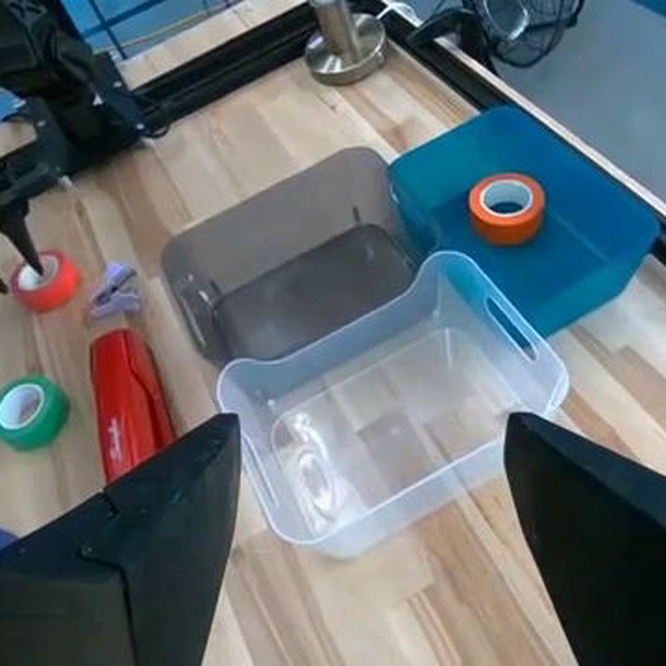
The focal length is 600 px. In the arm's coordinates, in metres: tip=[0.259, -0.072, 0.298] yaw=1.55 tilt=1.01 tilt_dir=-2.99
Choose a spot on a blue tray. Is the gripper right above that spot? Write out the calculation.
Blue tray: at (583, 230)
Where the gripper would land: (477, 660)
Gap right in the picture ~ 0.129 m
Gap up in the picture ~ 0.308 m
Picture right, in the arm's axes = (cos(yaw), sin(yaw)) = (cos(1.55), sin(1.55)) = (0.021, 1.000)
Picture up, in the arm's axes = (-sin(yaw), cos(yaw)) = (-1.000, 0.021)
Move = gap right * picture right + gap up * picture up = 0.129 * (0.021, 1.000) + 0.308 * (-1.000, 0.021) = (-0.305, 0.135) m
New position = tip + move = (0.259, -0.072) + (-0.305, 0.135) = (-0.046, 0.063) m
Length of the move = sqrt((-0.305)**2 + 0.135**2) = 0.334 m
Lined up (within 0.02 m)? 0.334 >= 0.02, so no
